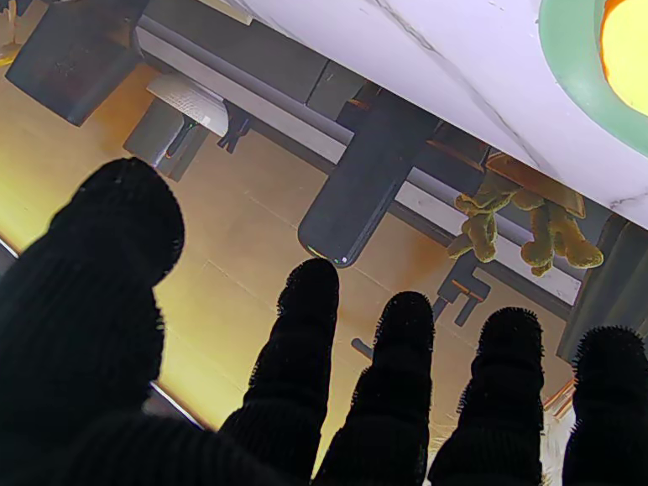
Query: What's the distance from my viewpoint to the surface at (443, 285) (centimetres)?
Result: approx. 52.3 centimetres
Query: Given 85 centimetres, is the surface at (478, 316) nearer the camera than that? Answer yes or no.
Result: yes
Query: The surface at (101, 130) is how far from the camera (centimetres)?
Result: approx. 73.0 centimetres
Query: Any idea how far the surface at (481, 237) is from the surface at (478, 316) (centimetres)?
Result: approx. 9.0 centimetres
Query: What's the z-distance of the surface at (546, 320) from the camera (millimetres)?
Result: approx. 472 millimetres
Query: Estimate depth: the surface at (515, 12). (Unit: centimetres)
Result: approx. 24.2 centimetres
